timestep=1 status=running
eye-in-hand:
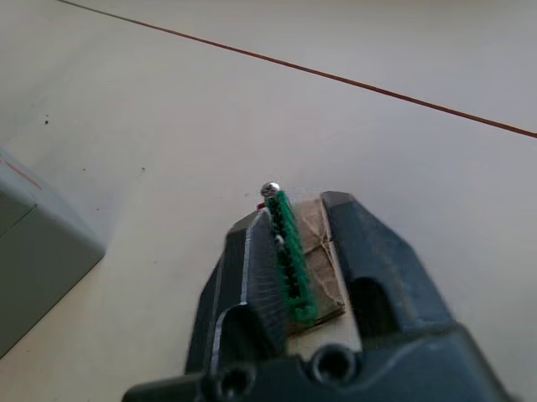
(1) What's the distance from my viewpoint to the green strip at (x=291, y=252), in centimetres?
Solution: 10.2 centimetres
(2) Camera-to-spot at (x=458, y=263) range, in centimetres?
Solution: 9.9 centimetres
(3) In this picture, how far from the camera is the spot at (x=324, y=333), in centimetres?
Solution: 9.8 centimetres
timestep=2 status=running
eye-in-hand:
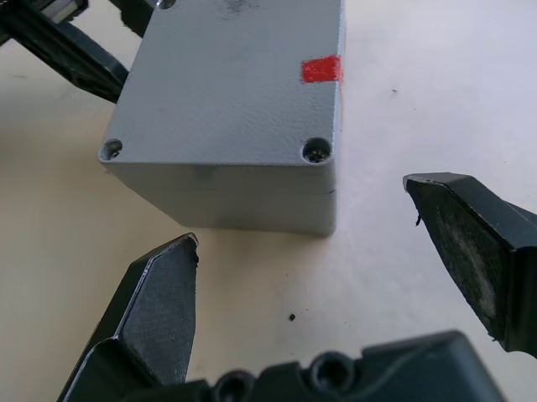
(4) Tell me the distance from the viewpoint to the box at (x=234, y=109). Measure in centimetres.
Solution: 9.9 centimetres
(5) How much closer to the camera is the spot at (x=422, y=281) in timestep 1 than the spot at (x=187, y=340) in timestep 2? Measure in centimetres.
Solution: 2.1 centimetres
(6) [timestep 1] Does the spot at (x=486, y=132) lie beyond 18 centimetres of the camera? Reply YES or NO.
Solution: NO
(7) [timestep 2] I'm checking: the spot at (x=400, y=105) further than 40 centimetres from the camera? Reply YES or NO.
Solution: NO
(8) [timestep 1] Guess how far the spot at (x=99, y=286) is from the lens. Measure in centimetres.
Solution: 13.0 centimetres
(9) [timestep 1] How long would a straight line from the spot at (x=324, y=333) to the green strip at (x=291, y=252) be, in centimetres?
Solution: 2.6 centimetres
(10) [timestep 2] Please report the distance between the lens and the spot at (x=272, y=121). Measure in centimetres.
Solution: 9.5 centimetres
